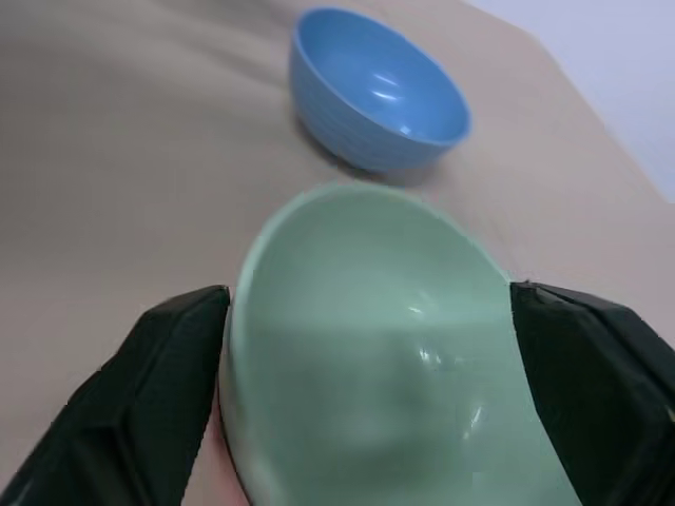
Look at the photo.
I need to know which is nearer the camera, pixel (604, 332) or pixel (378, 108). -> pixel (604, 332)
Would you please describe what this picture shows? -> A pale green bowl sits between two dark gripper fingers, with a blue bowl behind it on a beige surface.
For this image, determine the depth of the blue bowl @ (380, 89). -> 30.4 cm
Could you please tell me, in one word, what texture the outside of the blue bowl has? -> Ridged
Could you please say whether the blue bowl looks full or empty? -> The blue bowl looks empty.
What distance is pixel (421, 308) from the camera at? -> 18.0 cm
